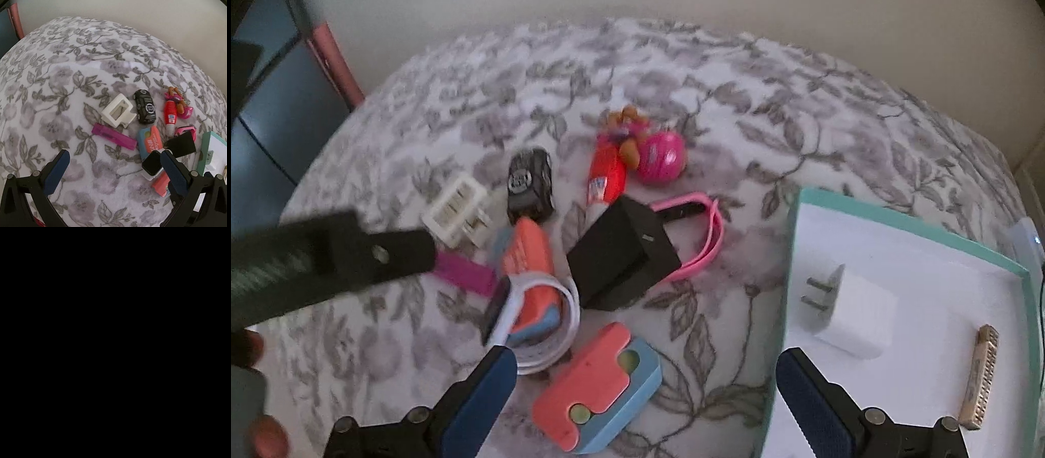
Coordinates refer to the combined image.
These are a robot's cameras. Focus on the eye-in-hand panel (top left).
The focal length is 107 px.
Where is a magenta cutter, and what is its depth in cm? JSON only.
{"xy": [114, 136], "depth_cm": 17.7}
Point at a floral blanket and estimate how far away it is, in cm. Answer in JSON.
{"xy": [62, 87], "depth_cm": 20.3}
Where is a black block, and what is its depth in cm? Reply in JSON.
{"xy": [181, 144], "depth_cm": 15.9}
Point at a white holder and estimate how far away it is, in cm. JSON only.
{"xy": [118, 110], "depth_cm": 18.0}
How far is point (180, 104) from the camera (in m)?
0.194
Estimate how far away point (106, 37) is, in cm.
28.0
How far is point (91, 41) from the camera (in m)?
0.264
